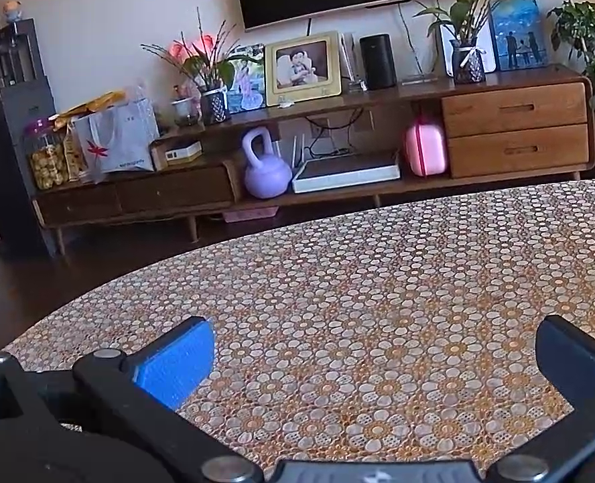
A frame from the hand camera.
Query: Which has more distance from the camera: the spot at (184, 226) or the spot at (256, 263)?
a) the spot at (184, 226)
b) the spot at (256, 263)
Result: a) the spot at (184, 226)
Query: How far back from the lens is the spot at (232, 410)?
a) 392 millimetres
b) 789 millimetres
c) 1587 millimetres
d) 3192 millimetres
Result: a) 392 millimetres
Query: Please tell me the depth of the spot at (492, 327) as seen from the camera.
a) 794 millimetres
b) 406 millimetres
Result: b) 406 millimetres
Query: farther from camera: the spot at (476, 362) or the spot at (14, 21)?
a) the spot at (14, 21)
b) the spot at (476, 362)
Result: a) the spot at (14, 21)
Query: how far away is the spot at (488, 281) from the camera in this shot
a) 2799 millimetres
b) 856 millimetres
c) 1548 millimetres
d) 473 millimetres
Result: d) 473 millimetres
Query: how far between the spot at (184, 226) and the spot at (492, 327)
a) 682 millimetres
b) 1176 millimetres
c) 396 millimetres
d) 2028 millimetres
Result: d) 2028 millimetres
